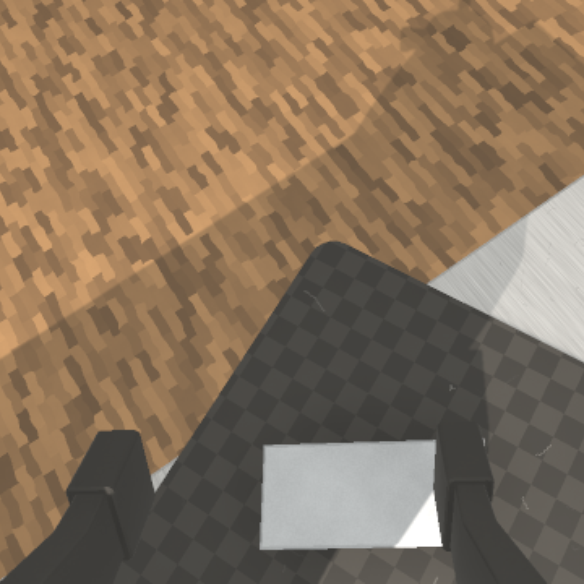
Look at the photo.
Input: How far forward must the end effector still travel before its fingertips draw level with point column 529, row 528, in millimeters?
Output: 78mm.
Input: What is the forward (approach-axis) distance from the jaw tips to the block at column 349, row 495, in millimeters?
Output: 60mm.
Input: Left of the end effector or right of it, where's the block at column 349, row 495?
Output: Right.
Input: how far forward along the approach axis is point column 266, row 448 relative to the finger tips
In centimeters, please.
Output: 7.7cm.
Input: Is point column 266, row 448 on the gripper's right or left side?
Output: Left.
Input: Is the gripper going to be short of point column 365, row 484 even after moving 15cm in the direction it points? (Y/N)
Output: N.
